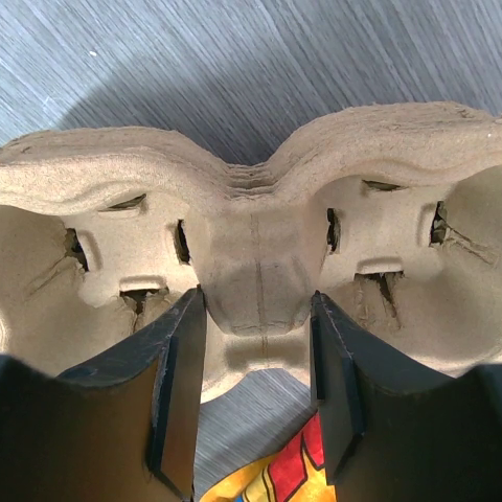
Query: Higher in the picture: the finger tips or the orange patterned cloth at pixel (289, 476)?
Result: The finger tips
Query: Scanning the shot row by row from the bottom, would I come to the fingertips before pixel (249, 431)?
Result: No
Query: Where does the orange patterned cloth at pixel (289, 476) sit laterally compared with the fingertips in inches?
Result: Right 0.6 inches
